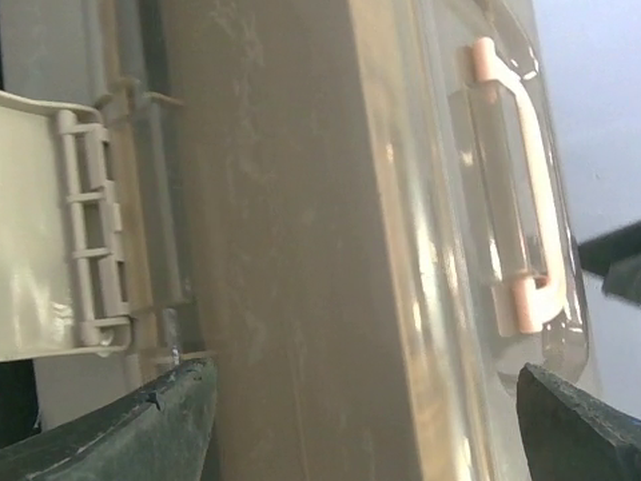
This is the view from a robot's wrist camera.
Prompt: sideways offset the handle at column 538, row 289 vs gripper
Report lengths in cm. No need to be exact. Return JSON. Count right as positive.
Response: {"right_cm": 7}

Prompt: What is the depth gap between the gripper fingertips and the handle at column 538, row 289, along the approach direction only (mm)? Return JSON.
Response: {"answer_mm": 76}

